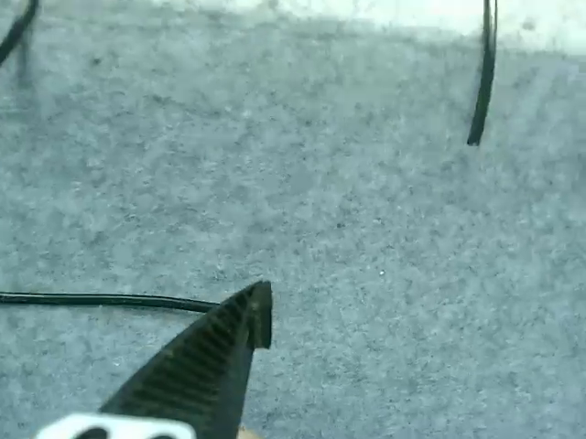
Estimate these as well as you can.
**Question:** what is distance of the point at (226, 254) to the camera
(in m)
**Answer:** 0.206 m.

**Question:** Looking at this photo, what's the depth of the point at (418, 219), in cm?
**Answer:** 21.5 cm.

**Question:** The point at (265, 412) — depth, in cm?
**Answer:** 21.5 cm.

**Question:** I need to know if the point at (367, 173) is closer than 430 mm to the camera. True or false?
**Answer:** True.

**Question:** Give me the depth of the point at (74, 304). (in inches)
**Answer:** 7.9 in.

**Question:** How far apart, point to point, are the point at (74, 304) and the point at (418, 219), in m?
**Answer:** 0.176 m.

